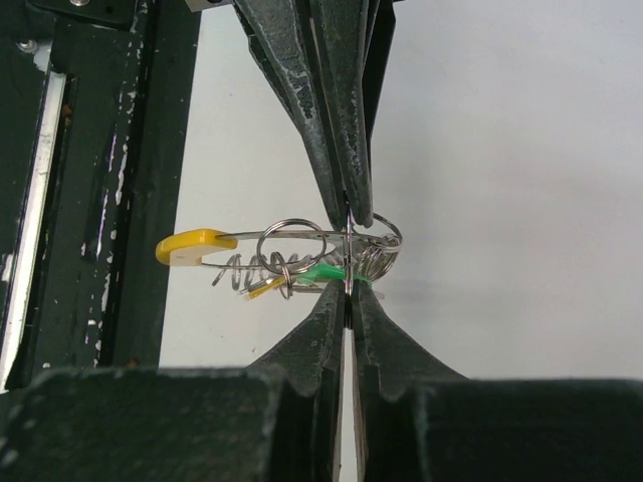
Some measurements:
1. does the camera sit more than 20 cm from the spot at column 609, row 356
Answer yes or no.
yes
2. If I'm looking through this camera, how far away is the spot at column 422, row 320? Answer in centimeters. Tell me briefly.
About 38.8 cm.
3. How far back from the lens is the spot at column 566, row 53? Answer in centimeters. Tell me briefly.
47.7 cm or so.
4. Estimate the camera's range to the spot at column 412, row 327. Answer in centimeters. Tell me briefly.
It's 38.4 cm away.
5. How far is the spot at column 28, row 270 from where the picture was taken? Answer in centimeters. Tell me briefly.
Close to 31.3 cm.
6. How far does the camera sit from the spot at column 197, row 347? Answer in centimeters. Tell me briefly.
Around 33.8 cm.
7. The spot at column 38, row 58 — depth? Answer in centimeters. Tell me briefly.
About 33.3 cm.
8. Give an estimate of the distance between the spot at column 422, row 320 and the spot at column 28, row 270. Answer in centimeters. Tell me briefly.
~30.8 cm
